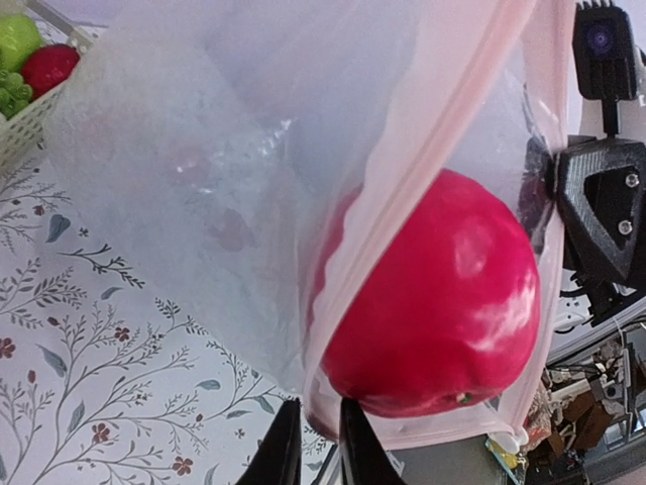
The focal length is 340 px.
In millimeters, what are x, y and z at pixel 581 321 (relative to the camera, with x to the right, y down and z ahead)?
(388, 124, 398)

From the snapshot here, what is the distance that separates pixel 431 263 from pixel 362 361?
1.24 inches

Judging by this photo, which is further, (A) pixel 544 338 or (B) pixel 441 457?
(B) pixel 441 457

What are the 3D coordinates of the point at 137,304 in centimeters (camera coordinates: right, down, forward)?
(-16.6, 6.1, 28.1)

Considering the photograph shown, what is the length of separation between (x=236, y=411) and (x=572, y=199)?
1.042 ft

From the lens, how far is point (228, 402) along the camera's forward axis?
296 mm

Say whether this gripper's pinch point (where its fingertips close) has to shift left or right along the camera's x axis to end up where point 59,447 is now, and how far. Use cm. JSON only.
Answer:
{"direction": "left", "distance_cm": 18.5}

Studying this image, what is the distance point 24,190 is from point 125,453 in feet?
0.804

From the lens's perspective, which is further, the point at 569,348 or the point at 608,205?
the point at 569,348

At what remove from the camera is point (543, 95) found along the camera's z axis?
0.087 metres

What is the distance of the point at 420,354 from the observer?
0.083 metres

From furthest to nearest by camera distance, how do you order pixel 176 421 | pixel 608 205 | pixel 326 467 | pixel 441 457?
pixel 441 457 → pixel 326 467 → pixel 176 421 → pixel 608 205

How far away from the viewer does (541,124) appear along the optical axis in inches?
3.57

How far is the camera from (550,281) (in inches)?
4.20

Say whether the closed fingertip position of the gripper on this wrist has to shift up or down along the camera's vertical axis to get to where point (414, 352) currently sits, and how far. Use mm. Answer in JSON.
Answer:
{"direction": "up", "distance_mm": 22}

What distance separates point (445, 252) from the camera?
0.084 m

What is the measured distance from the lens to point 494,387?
0.087m

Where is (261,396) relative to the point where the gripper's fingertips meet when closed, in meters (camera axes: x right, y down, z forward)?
(-0.061, 0.113, 0.236)

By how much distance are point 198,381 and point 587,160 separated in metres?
0.324

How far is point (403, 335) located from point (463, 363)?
0.063ft

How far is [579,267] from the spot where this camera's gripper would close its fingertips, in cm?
12.8

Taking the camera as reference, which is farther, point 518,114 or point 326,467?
point 326,467

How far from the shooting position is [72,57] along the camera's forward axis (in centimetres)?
25.7

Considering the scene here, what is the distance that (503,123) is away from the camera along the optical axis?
0.095 m

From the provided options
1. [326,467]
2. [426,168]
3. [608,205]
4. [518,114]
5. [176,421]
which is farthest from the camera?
[326,467]

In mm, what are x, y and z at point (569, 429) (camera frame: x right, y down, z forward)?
(3011, 2307, 2939)

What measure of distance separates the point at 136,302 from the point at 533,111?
0.319 m
